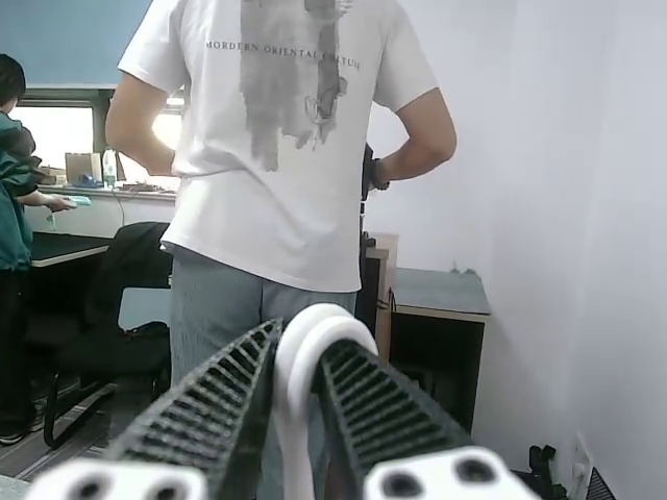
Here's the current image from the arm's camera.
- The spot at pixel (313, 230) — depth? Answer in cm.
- 75.6 centimetres
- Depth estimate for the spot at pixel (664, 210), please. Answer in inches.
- 41.0 inches
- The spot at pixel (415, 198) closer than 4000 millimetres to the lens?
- yes
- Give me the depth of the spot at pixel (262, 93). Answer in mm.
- 706 millimetres
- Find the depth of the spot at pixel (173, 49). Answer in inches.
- 29.1 inches
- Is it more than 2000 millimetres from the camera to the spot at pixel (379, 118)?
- no
